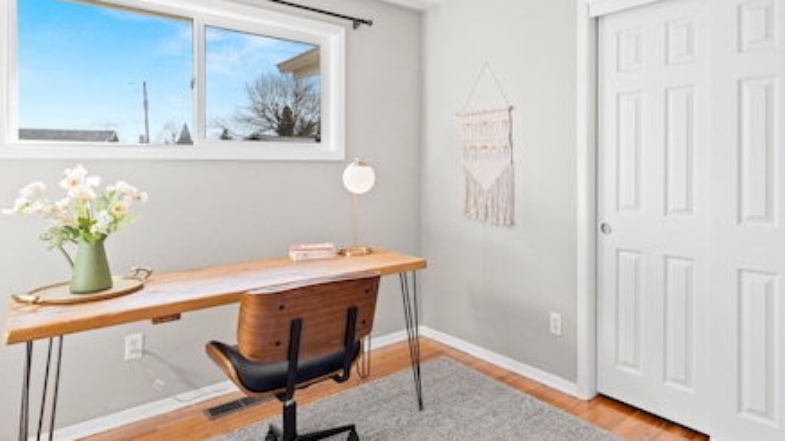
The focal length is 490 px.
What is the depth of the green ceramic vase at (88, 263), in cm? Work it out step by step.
Endpoints: (91, 242), (91, 294)
Actual size ≈ 20.4 cm
Size in the image = 294 - 242 = 52 px
Distance from the camera = focal length × actual size / size in the image = 490 × 20.4 / 52 = 192.2 cm
